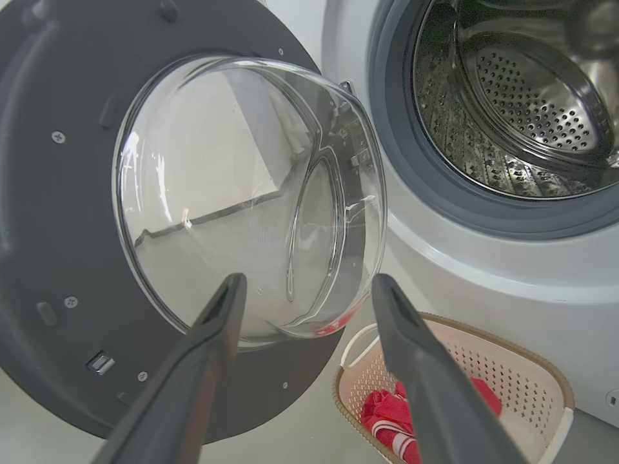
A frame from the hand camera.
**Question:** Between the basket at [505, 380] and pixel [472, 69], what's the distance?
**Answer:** It's about 535 mm.

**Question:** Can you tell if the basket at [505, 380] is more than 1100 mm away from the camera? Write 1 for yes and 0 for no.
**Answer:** 0

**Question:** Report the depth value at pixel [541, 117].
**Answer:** Looks like 570 mm.

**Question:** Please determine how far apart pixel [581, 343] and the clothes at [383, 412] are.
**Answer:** Somewhere around 261 mm.

